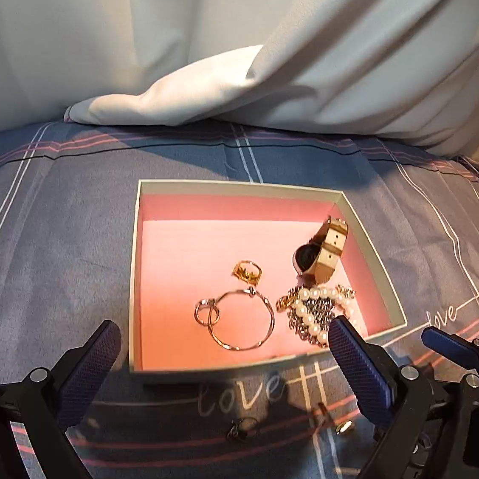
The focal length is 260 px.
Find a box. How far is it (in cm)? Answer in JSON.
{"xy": [195, 229], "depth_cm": 24.5}
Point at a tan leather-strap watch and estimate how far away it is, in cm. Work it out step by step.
Location: (317, 257)
Endpoints: (307, 275), (336, 218)
Size in the image = √((336 − 307)² + (275 − 218)²) = 64 px
Physical size ≈ 5.3 cm
Depth = focal length × physical size / size in the image = 260 × 5.3 / 64 = 21.5 cm
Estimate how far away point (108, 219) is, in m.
0.236
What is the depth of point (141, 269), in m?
0.210
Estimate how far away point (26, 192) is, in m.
0.247
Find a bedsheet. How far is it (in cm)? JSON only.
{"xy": [11, 244], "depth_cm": 20.3}
